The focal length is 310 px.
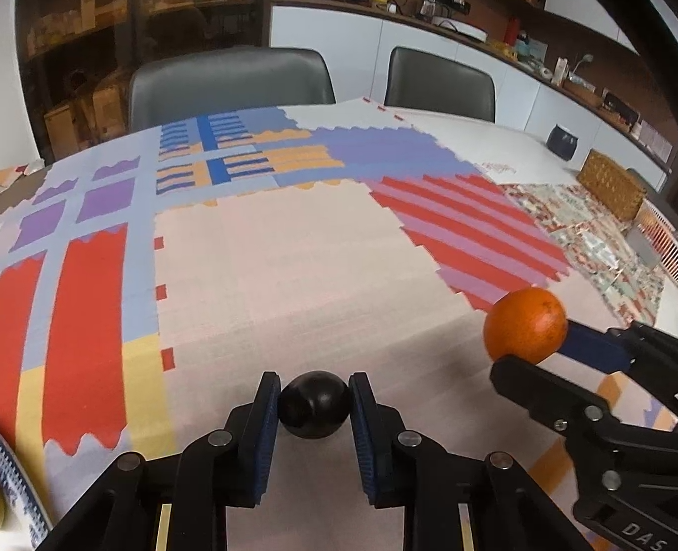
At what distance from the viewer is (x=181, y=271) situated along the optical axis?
183mm

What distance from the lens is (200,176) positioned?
0.27 meters

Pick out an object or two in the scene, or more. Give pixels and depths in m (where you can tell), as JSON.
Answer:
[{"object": "dark pot", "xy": [563, 141]}, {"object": "dark round plum", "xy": [315, 405], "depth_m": 0.102}, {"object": "colourful patchwork cloth", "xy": [268, 289], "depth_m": 0.184}, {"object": "blue-patterned plate", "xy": [25, 484]}, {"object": "wicker basket", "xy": [613, 189]}]

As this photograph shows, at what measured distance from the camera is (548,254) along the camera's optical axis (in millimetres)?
272

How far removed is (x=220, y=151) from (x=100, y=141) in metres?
0.97

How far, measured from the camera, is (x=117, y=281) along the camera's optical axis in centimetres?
16.9

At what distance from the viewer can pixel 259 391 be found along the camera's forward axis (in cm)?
10.0

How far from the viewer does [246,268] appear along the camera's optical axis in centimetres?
19.3

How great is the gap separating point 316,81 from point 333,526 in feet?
2.04

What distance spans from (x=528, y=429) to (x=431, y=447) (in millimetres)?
121

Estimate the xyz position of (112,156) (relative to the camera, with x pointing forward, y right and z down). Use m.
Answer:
(0.299, -0.289, -0.165)

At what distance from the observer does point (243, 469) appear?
6.4 centimetres

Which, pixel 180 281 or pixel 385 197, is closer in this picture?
pixel 180 281

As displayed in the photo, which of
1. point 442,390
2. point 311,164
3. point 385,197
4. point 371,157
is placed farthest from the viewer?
point 371,157

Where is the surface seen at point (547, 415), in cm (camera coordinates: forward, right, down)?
(8.4, 7.8, 4.8)

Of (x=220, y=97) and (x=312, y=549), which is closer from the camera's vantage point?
(x=312, y=549)

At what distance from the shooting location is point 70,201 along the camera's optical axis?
22.8cm

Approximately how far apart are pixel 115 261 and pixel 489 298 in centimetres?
27.6
